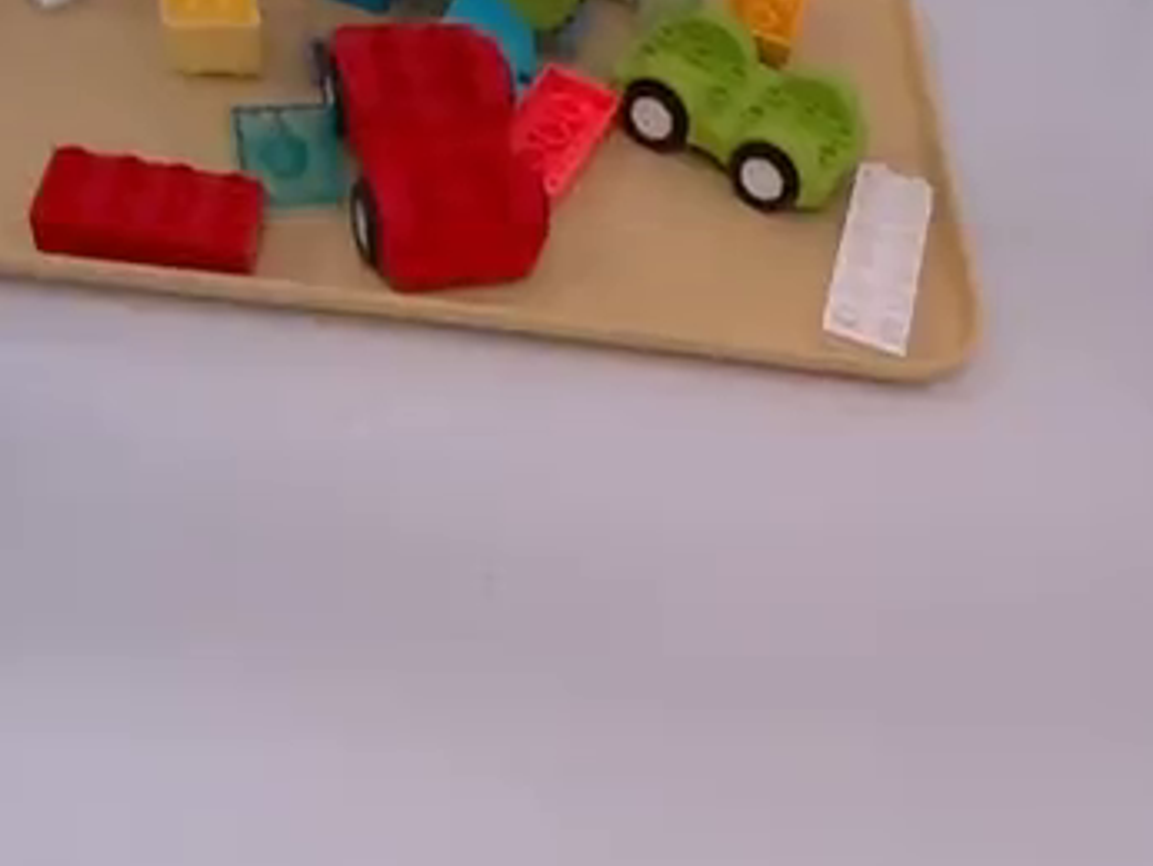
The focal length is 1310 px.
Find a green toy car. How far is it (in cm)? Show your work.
Position in the image: (778, 131)
Opposite edges: (633, 46), (847, 175)
Size in the image = √((847 - 633)² + (175 - 46)²) = 250 px
True size ≈ 9.5 cm
Depth = focal length · true size / size in the image = 1310 · 9.5 / 250 = 49.8 cm
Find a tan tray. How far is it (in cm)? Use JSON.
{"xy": [661, 264], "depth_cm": 47.2}
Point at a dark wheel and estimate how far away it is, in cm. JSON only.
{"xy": [654, 114], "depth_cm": 49.3}
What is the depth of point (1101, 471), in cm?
47.6
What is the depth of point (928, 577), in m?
0.429
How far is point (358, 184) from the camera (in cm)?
43.0
